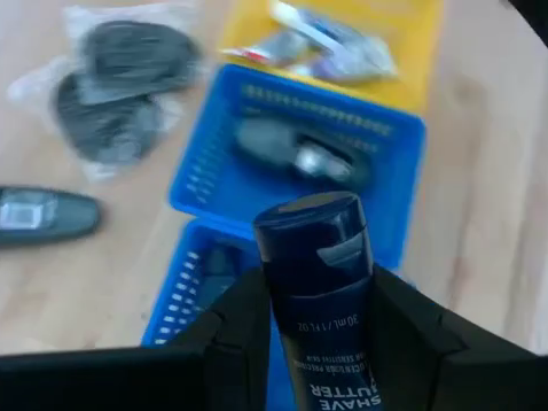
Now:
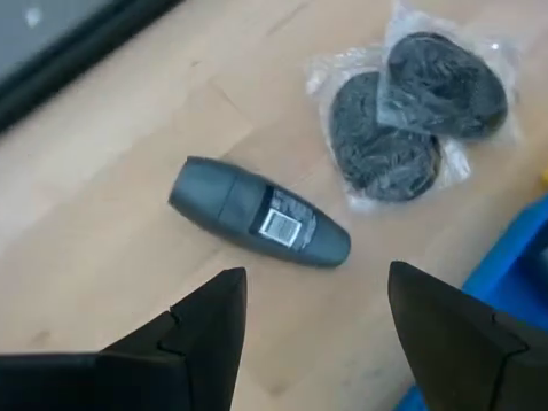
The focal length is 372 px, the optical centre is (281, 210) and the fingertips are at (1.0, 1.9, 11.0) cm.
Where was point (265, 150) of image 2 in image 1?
[12, 166]
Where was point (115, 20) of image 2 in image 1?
out of view
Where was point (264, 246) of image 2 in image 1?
[18, 238]
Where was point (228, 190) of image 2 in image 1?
out of view
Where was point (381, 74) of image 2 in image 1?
[82, 66]
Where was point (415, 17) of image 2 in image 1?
[81, 15]
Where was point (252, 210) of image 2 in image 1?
out of view
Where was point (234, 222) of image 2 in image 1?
out of view
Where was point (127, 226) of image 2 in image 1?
out of view
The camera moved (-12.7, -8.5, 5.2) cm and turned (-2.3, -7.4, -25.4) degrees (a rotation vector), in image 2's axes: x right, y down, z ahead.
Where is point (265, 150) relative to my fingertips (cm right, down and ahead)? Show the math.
Match in image 1: (12, 166)
Lens distortion: small
With the camera's turn undone = (12, 166) rotated by (2.3, 7.4, 25.4) degrees = (119, 61)
Parallax in x = 119 - 265 = -146 px
Pixels from centre = 119 - 281 = -162 px
Depth = (focal length * move right - pixels from centre * move ahead) / parallax = (372 * (-12.7) - (-162) * 5.2) / (-146) = (-4724.4 - (-842.4)) / (-146) = -3882 / (-146) = 26.6 cm
Right of the camera = (x - centre x) * depth / focal length = (265 - 281) * 26.6 / 372 = -1.1 cm
Down from the camera = (y - centre y) * depth / focal length = (150 - 210) * 26.6 / 372 = -4.3 cm
From the fingertips = (right, down, depth) - fingertips = (-1.1, -4.3, 26.6) - (1.0, 1.9, 11.0) = (-2.1, -6.2, 15.6) cm
If I closed now, would that point be between the fingertips? no
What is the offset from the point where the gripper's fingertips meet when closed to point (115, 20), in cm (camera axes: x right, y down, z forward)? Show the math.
Match in image 1: out of view, so can't triangulate
Estimated depth: about 25.3 cm
Right of the camera: about -11.5 cm
Down from the camera: about -13.1 cm
From the fingertips = (right, down, depth) - fingertips = (-11.5, -13.1, 25.3) - (1.0, 1.9, 11.0) = (-12.5, -15.0, 14.3) cm
If I closed now, would that point be between the fingertips? no
